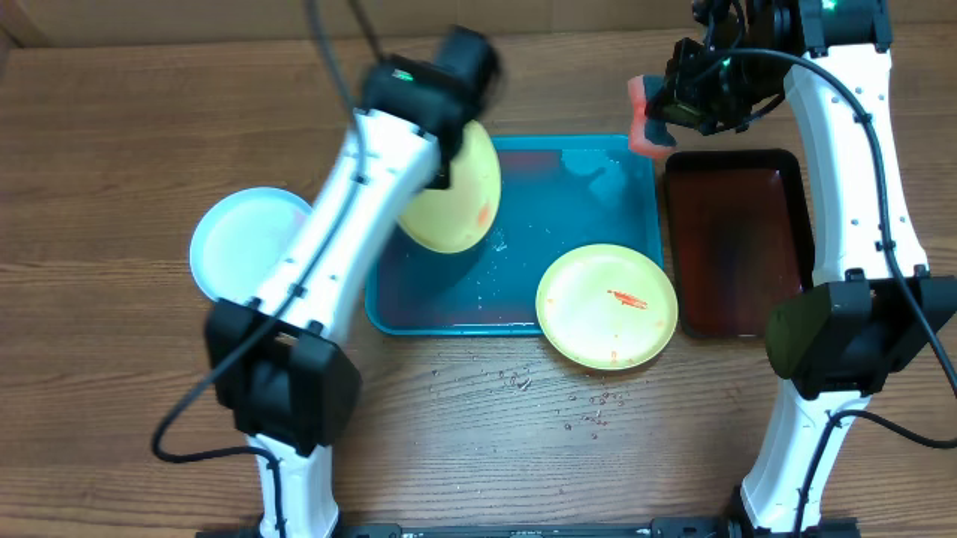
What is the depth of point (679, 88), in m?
0.668
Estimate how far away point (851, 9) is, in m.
0.516
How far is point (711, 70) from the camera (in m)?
0.659
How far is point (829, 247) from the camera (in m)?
0.505
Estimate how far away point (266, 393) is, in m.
0.501
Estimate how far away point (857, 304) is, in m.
0.468
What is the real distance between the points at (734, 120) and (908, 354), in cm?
29.3
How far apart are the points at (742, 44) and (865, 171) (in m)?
0.205
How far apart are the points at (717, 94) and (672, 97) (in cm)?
4.2
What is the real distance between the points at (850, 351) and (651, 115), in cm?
34.5
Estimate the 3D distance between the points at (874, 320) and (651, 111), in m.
0.338
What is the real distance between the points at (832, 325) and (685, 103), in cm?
28.2
